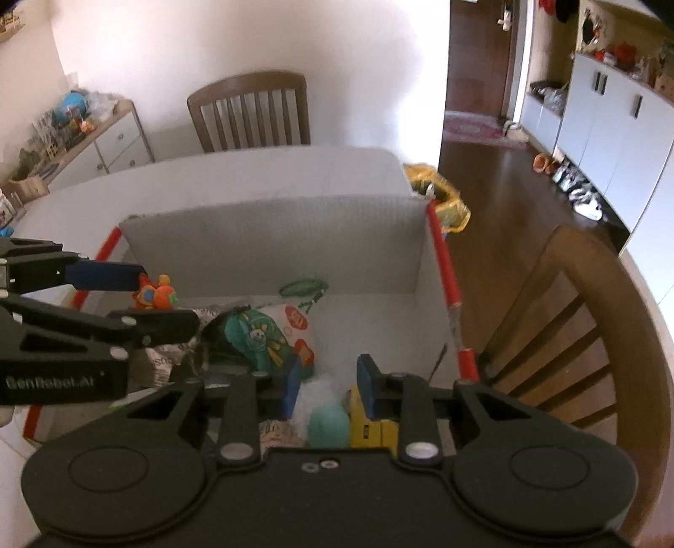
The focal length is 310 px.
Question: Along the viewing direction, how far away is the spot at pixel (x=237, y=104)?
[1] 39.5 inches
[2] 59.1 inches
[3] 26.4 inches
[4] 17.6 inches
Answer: [1] 39.5 inches

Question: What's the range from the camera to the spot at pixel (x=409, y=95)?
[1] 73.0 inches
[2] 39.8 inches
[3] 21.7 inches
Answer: [2] 39.8 inches

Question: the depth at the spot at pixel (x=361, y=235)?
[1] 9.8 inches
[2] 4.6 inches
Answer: [1] 9.8 inches

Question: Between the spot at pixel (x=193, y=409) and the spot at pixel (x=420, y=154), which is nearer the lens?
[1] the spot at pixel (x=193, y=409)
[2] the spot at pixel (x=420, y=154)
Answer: [1] the spot at pixel (x=193, y=409)

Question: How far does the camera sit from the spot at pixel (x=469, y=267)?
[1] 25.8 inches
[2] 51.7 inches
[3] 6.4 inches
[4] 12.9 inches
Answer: [2] 51.7 inches

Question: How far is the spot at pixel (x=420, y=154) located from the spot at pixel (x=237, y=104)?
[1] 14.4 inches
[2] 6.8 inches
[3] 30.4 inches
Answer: [3] 30.4 inches

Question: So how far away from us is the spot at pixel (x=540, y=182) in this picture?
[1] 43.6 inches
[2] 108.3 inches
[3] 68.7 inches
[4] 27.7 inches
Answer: [3] 68.7 inches

